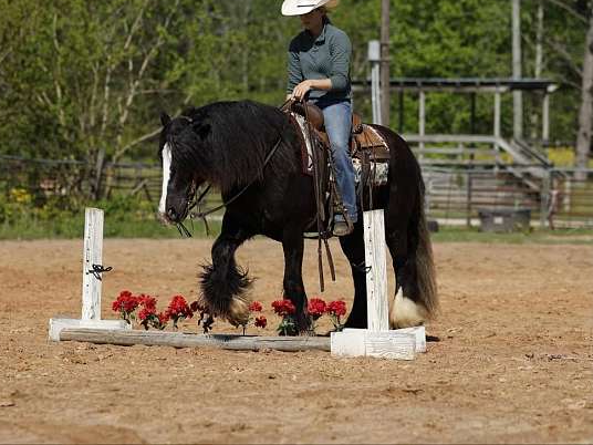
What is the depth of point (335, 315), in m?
19.469
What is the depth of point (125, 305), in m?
19.750
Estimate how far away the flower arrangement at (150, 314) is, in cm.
1960.9
